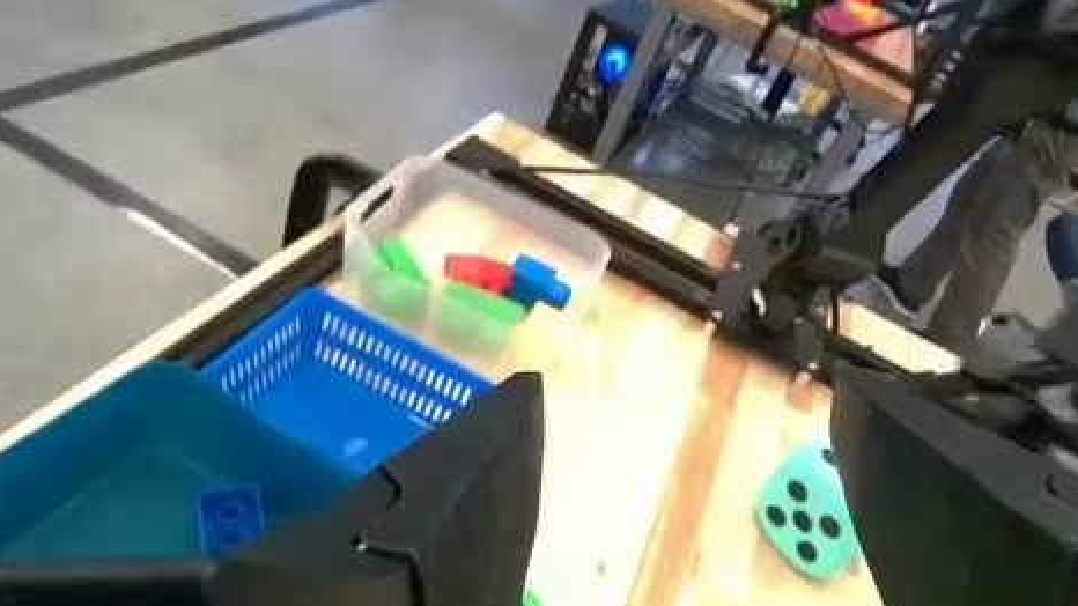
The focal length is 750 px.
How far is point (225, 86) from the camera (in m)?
2.212
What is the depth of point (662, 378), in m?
0.678
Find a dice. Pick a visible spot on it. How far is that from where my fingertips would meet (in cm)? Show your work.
Where the fingertips would meet: pixel (701, 399), depth ≈ 11.0 cm
Dice: pixel (803, 519), depth ≈ 57.3 cm
Ahead = object depth - fingertip depth = 57.3 - 11.0 = 46.3 cm
Right of the fingertips ≈ 12.2 cm
Down from the fingertips ≈ 17.3 cm
Distance = √(ahead² + right² + down²) = √(46.3² + 12.2² + 17.3²) = 50.9 cm
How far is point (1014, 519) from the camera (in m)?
0.065
